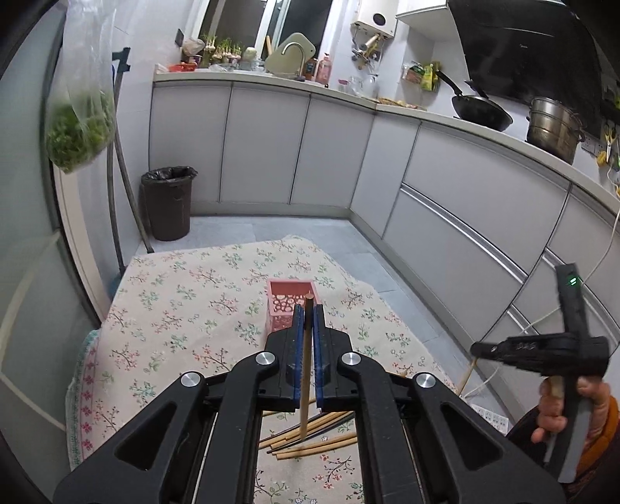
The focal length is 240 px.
Prompt: whats closer to the camera the surface at <507, 294> or the surface at <451, 115>
Response: The surface at <507, 294>, I think.

Prompt: How far does the camera sit from the surface at <307, 193> in centimeters?
Response: It's about 137.3 cm away.

Prompt: Is the surface at <149, 269> further back in the scene than the surface at <421, 173>? Reply YES or NO.
Response: NO

Prompt: More than 200 cm between the camera and the surface at <283, 49>? Reply YES or NO.
Response: NO

